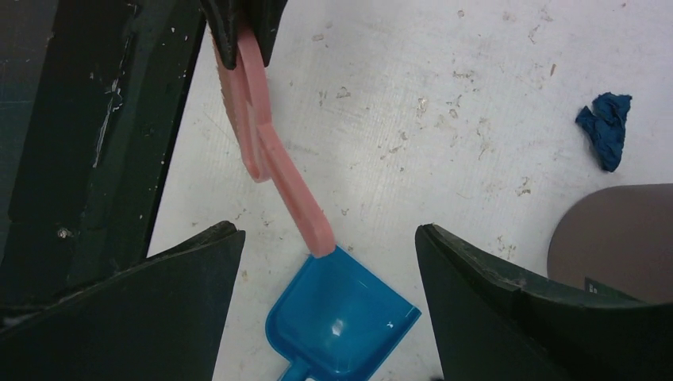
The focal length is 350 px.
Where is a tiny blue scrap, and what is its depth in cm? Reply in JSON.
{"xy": [604, 122], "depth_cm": 33.7}
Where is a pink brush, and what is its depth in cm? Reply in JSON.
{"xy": [267, 160], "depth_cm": 17.3}
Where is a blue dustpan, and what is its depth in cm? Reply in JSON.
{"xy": [340, 321], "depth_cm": 34.7}
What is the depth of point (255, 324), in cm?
34.5
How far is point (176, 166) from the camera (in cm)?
33.8
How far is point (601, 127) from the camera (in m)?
0.337
